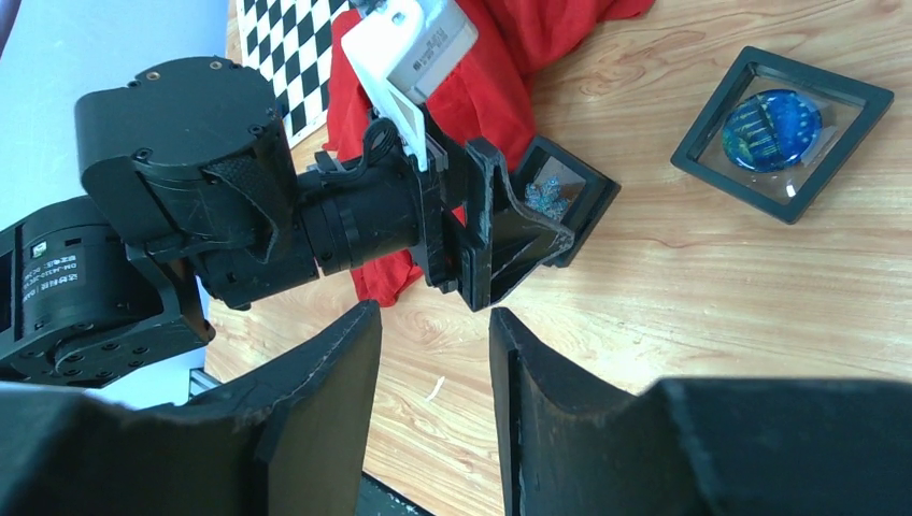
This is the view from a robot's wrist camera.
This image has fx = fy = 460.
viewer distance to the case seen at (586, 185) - 30.5 cm
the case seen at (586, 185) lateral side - right
